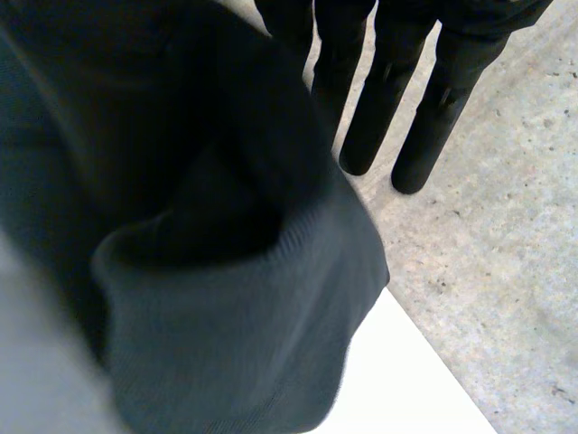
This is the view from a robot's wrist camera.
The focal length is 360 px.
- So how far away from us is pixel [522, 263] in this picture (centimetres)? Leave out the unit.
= 53.1
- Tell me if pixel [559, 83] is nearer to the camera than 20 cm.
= no
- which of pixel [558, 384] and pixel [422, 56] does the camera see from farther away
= pixel [422, 56]
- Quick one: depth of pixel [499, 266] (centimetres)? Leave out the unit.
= 54.3
